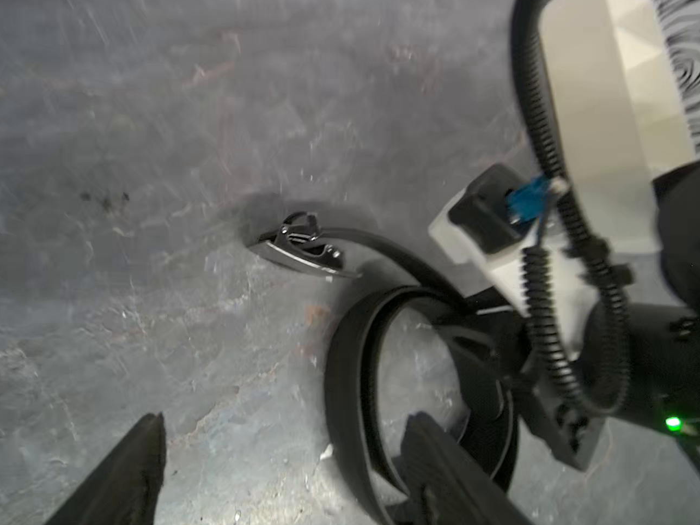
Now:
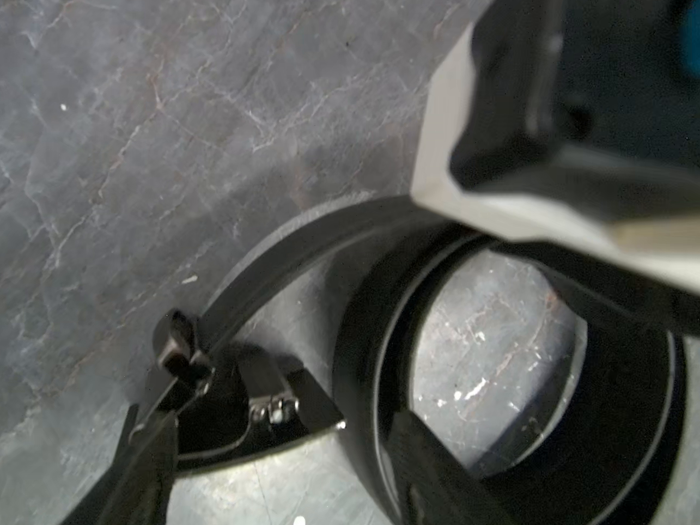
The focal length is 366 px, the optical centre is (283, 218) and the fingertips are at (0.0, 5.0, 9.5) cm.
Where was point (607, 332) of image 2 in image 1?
[481, 416]
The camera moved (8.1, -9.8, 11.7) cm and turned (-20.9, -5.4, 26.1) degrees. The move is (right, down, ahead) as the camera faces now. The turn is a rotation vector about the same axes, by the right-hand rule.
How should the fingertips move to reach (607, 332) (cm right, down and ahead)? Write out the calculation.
Same point in image 1: (481, 416)
Lens distortion: small, but non-square pixels can throw off triangulation
Estimated depth ≈ 17.3 cm
Right of the camera ≈ 15.4 cm
Down from the camera ≈ 5.1 cm
From the fingertips = (right, down, depth) − fingertips = (15.4, 5.1, 17.3) − (0.0, 5.0, 9.5) = (15.4, 0.1, 7.8) cm
Would closing now pinch that exact spot? no
